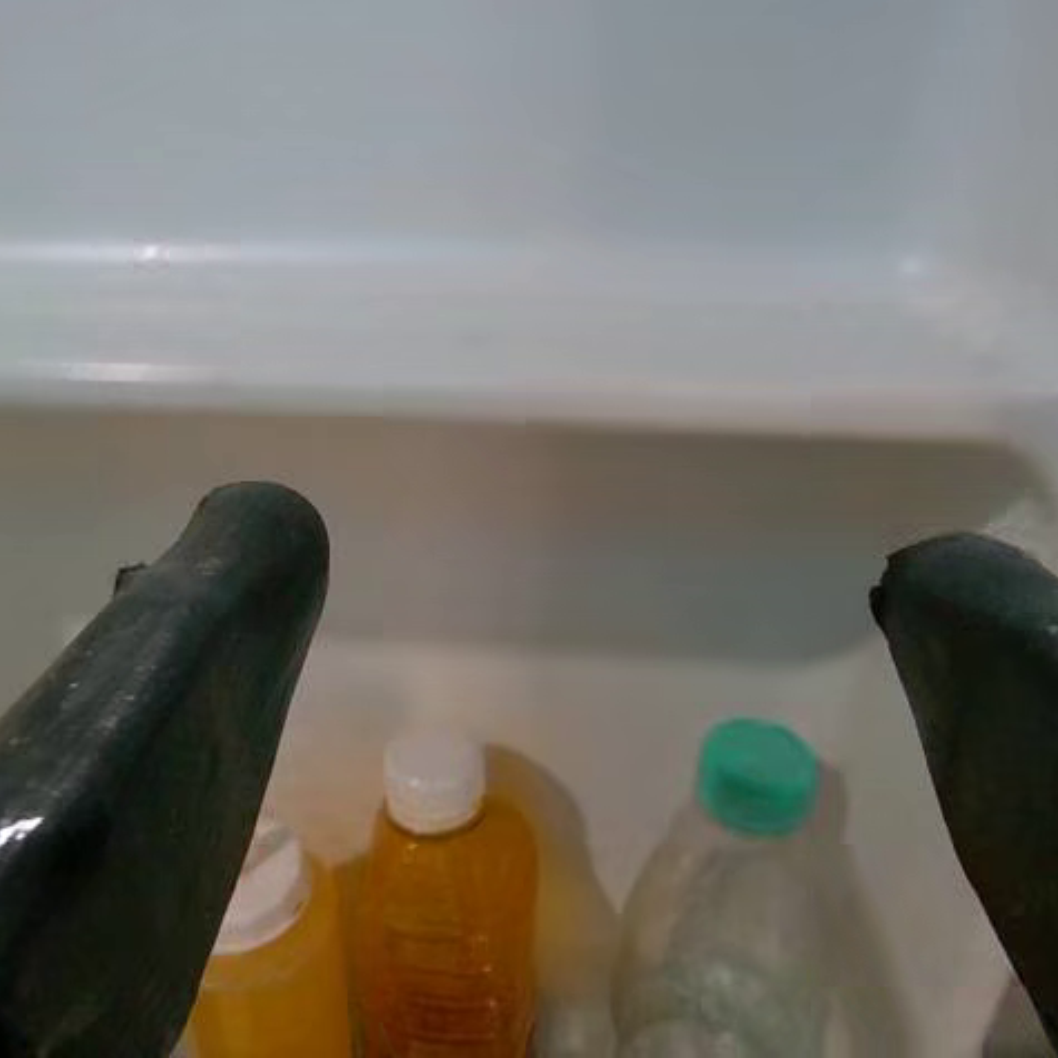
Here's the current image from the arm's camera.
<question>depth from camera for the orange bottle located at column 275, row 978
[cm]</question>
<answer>~26.3 cm</answer>
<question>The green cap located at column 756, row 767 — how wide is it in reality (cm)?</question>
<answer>~2.9 cm</answer>
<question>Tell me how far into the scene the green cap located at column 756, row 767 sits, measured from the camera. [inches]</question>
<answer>~8.4 in</answer>
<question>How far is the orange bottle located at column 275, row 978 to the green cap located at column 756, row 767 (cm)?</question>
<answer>~16.0 cm</answer>
